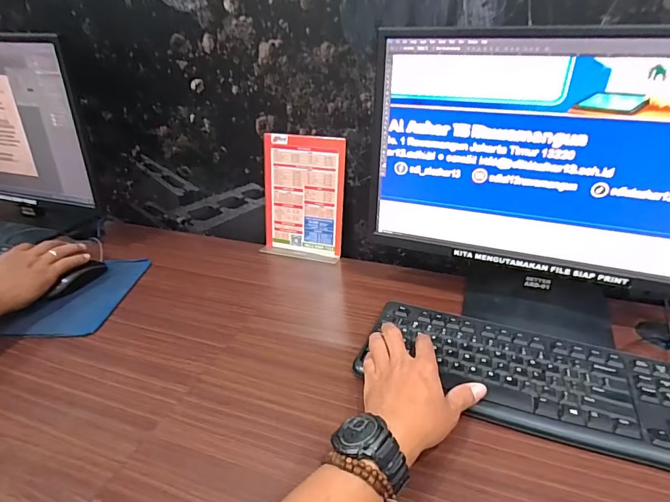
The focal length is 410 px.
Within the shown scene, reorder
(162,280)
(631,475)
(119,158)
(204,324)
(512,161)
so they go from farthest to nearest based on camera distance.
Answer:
1. (119,158)
2. (162,280)
3. (204,324)
4. (512,161)
5. (631,475)

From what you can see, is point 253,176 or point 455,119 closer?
point 455,119

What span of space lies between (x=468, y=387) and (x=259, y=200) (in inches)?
20.79

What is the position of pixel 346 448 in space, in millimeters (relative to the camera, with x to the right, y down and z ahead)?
(9, 156, 320)

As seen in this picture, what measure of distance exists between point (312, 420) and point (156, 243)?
0.570 m

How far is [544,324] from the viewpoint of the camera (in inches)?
21.41

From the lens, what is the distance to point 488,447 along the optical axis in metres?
0.394

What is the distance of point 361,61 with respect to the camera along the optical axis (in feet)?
2.054

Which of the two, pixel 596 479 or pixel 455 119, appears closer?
pixel 596 479

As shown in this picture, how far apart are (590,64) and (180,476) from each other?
58.8cm

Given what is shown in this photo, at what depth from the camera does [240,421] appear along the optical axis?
0.423m

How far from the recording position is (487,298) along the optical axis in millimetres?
604

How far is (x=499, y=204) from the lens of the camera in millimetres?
547

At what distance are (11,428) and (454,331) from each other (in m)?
0.502

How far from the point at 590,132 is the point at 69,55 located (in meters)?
0.881

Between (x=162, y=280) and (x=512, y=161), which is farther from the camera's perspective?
(x=162, y=280)

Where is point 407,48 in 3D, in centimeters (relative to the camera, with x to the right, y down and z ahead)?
(9.0, -25.1, 51.1)

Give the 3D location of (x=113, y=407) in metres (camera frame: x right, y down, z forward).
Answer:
(-0.238, 0.168, 0.437)

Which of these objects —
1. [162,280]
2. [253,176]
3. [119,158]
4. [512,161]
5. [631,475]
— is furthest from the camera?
[119,158]

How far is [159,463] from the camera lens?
1.260 ft

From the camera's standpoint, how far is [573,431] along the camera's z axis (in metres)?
0.398

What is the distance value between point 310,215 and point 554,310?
0.420 m

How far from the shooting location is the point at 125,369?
1.592 feet
